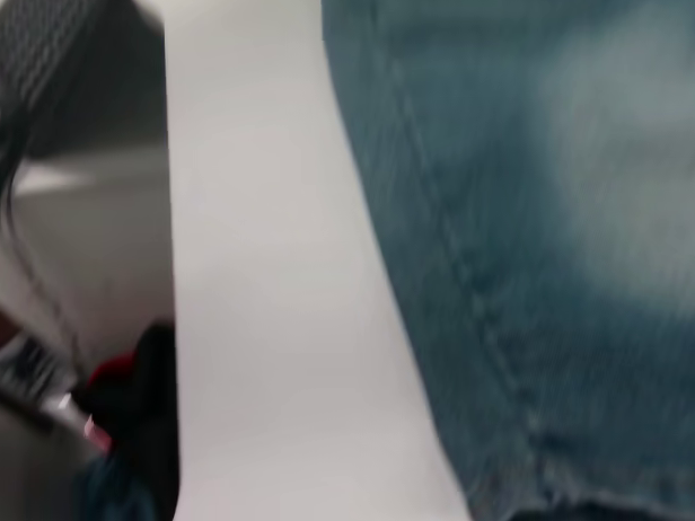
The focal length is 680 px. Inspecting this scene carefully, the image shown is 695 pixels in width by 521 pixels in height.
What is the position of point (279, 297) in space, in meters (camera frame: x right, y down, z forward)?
(-0.031, 0.016, 0.305)

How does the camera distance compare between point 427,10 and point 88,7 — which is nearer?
point 427,10

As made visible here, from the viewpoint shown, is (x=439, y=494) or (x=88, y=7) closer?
(x=439, y=494)

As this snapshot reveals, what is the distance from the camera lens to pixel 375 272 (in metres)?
0.30

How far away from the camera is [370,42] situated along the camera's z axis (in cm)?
39.2

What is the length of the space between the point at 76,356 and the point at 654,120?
2.690 feet

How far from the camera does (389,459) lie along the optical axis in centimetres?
25.5

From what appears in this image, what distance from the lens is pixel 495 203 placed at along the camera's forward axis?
12.25 inches

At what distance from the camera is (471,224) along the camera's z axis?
1.006 ft

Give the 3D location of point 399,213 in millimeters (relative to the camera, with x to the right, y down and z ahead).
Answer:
(24, -22, 317)

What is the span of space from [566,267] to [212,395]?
0.16m

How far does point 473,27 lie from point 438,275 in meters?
0.17

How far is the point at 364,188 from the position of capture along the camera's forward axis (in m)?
0.33

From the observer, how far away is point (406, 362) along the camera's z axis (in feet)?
0.91

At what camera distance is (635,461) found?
24.0 cm

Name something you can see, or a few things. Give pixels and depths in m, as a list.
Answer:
- stitched hem (462, 292): 0.287 m

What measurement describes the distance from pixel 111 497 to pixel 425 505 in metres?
0.52

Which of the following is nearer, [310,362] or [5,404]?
[310,362]
